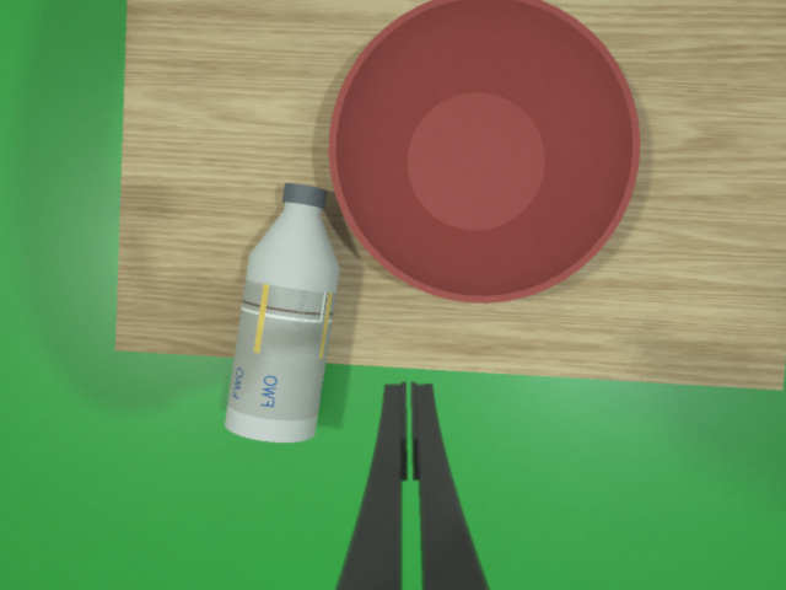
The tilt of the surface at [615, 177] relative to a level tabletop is 56 deg.
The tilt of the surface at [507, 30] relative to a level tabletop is 51 deg.
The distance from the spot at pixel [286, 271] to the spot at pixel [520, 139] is 19.7 centimetres.
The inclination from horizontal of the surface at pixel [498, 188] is 0 deg.
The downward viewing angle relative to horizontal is 87 deg.
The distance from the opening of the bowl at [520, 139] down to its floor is 5.4 centimetres.
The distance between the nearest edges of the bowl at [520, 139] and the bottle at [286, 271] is 1.6 centimetres.
